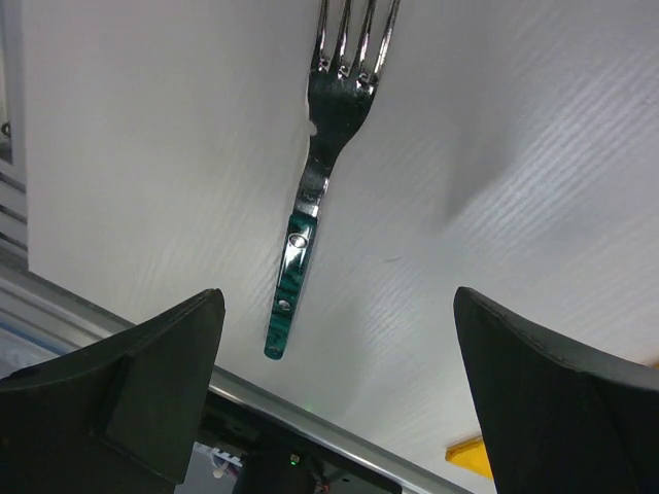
depth of the spot at pixel (x=512, y=437)
Give it in cm. -> 9.9
depth of the spot at pixel (x=607, y=455)
Give it in cm. -> 6.5
depth of the spot at pixel (x=139, y=391)
Give it in cm. -> 8.8
depth of the fork near (x=309, y=221)
Give it in cm. -> 17.6
depth of the spot at pixel (x=115, y=117)
Give it in cm. -> 17.4
